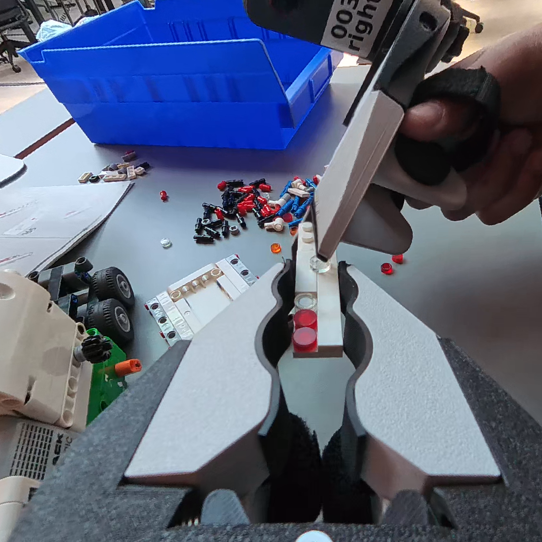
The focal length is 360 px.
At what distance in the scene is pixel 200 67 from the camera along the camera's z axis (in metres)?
0.36

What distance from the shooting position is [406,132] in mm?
149

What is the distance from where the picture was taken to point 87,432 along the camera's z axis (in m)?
0.07

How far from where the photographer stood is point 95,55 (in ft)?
1.32

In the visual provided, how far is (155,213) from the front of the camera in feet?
1.18

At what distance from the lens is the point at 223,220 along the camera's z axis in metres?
0.33

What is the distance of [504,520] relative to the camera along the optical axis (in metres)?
0.05

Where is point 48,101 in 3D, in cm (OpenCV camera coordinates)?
(-34.5, -26.3, 66.9)

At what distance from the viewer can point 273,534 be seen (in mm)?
48

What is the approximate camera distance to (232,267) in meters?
0.27

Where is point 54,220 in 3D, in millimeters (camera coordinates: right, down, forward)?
(-198, -43, 381)

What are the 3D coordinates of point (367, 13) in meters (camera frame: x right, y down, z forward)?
(0.057, -0.140, 0.208)
